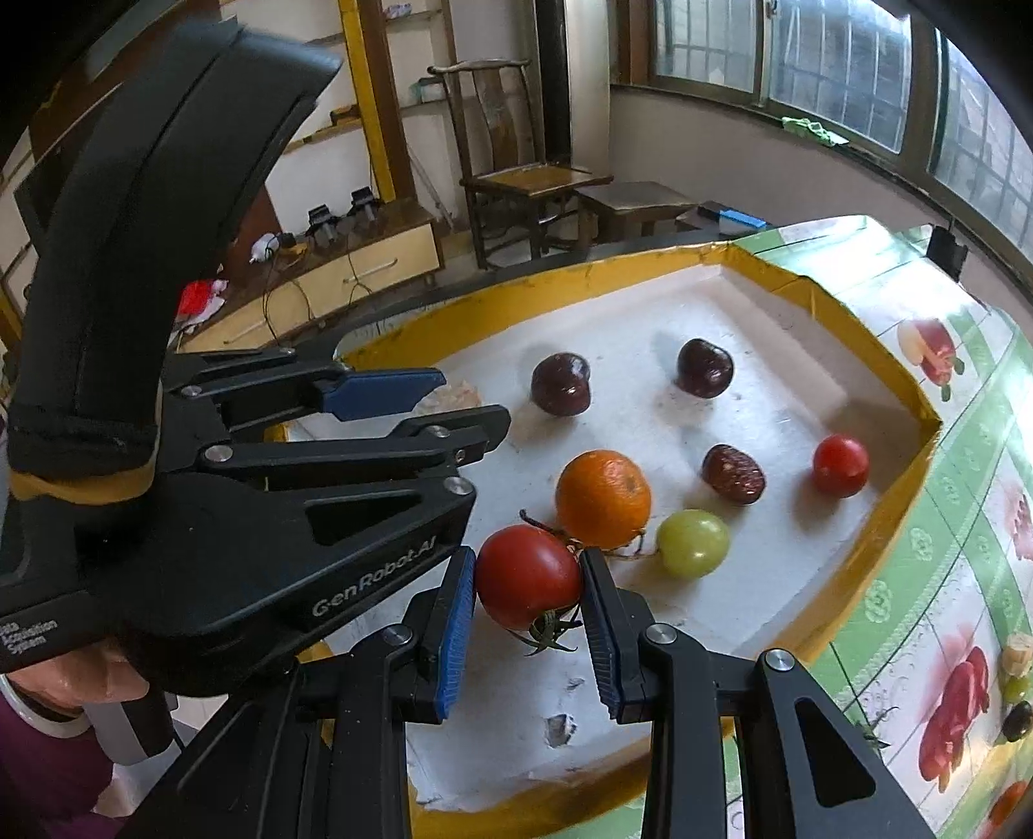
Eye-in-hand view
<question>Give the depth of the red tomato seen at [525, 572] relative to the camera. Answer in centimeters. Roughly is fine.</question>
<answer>11 centimeters</answer>
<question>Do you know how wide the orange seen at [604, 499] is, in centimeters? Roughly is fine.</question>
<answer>3 centimeters</answer>
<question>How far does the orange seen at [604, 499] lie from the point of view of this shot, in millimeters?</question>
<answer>130 millimeters</answer>
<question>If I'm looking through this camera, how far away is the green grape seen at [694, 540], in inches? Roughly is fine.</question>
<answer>5 inches</answer>
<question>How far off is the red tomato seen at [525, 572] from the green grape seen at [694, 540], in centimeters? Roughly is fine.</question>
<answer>6 centimeters</answer>
